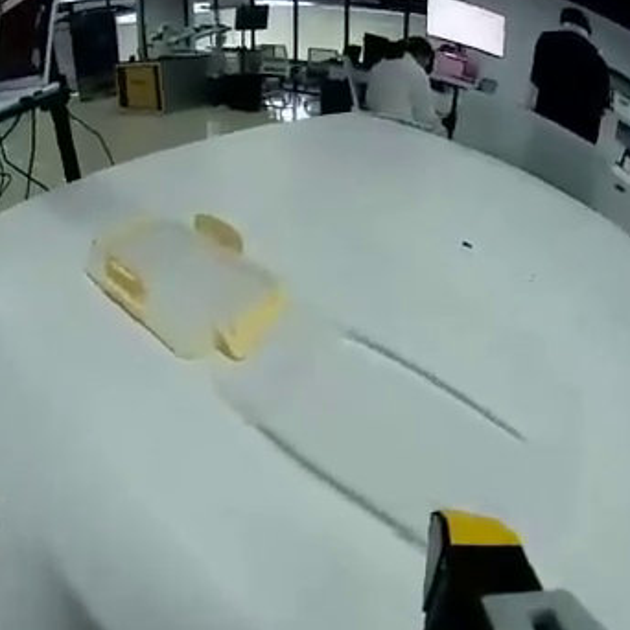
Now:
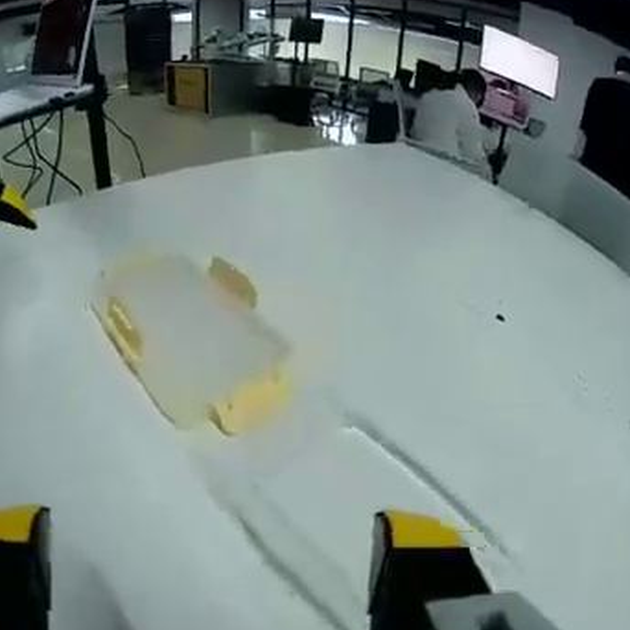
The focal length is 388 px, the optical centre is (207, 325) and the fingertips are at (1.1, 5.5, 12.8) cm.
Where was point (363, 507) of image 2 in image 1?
[377, 408]
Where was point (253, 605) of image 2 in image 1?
[289, 508]
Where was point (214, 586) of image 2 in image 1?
[251, 495]
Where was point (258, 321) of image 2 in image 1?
[248, 262]
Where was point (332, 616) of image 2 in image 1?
[369, 507]
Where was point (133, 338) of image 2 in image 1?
[136, 288]
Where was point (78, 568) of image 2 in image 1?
[116, 508]
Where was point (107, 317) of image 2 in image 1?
[105, 278]
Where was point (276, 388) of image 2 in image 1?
[274, 314]
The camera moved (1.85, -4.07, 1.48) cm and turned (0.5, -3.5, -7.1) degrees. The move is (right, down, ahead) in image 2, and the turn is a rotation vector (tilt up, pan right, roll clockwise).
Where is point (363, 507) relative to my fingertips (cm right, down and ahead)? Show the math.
In image 1: (377, 408)
Lens distortion: too large to triangulate
Depth ≈ 19.5 cm
Right of the camera ≈ 9.1 cm
Down from the camera ≈ 10.6 cm
Offset = (right, down, depth) − fingertips = (9.1, 10.6, 19.5) − (1.1, 5.5, 12.8) = (8.0, 5.1, 6.7) cm
Between the fingers? no
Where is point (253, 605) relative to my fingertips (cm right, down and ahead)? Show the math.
In image 1: (289, 508)
Lens distortion: too large to triangulate
Depth ≈ 15.6 cm
Right of the camera ≈ 2.3 cm
Down from the camera ≈ 13.9 cm
Offset = (right, down, depth) − fingertips = (2.3, 13.9, 15.6) − (1.1, 5.5, 12.8) = (1.2, 8.4, 2.8) cm
Between the fingers? no
